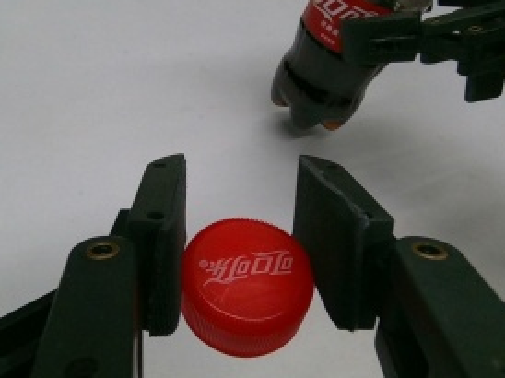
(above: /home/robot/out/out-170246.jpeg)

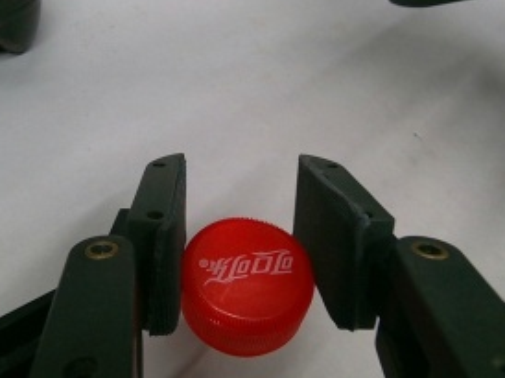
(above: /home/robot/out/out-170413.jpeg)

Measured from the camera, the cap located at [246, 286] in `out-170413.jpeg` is 8 centimeters away.
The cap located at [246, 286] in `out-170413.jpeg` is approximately 3 centimeters in width.
